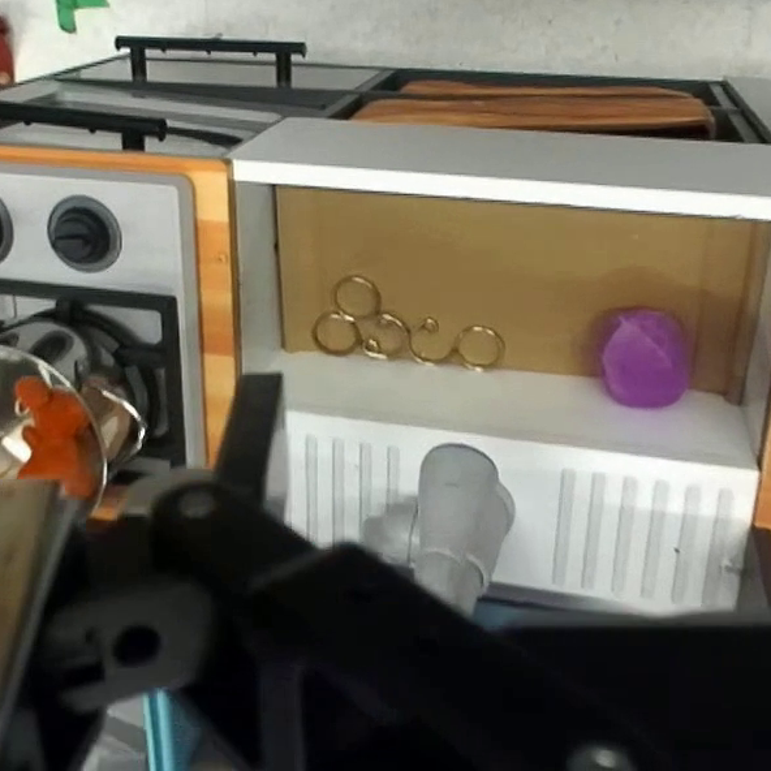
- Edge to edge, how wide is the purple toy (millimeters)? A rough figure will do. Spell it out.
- Fifty-nine millimetres
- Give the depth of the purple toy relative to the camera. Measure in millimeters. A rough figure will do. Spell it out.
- Six hundred twenty millimetres
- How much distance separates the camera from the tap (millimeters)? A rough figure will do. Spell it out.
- Five hundred fifty-eight millimetres
